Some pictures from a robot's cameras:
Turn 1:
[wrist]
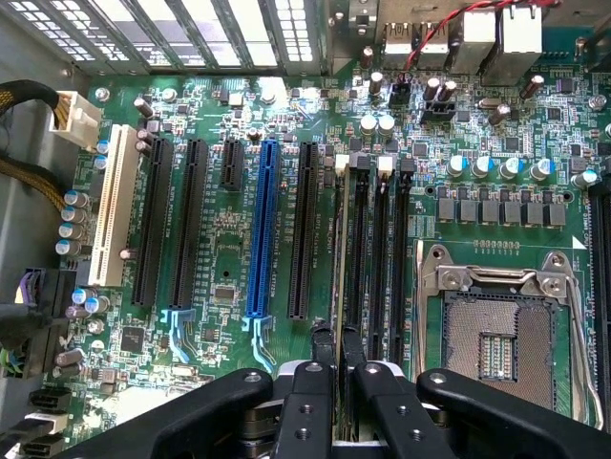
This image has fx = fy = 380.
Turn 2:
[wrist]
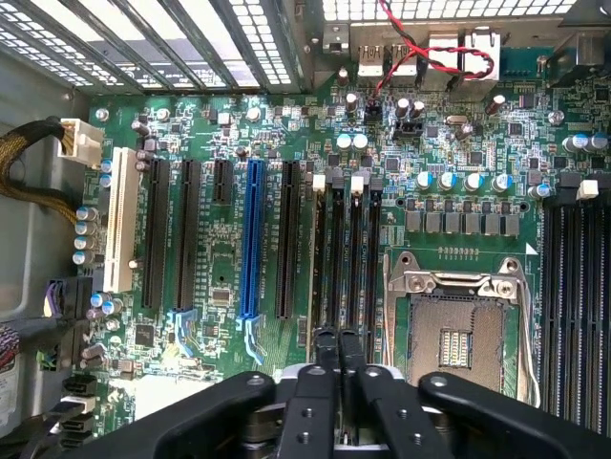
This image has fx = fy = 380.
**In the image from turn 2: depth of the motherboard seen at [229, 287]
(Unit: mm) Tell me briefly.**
Maybe 225 mm.

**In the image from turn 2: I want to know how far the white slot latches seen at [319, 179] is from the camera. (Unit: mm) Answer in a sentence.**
It's roughly 202 mm from the lens.

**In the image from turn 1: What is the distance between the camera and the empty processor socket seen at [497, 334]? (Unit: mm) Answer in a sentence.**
I'd say 176 mm.

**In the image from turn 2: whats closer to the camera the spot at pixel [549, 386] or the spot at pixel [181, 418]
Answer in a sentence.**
Pretty sure it's the spot at pixel [181, 418].

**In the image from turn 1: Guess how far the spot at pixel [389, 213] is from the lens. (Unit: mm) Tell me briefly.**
Maybe 193 mm.

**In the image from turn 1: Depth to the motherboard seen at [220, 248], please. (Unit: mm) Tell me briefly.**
200 mm or so.

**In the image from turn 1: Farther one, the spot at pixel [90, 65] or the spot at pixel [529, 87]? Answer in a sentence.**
The spot at pixel [90, 65] sits farther back.

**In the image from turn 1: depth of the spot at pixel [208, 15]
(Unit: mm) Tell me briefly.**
Somewhere near 171 mm.

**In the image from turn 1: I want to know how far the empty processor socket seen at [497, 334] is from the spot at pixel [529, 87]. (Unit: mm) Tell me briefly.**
Around 124 mm, point to point.

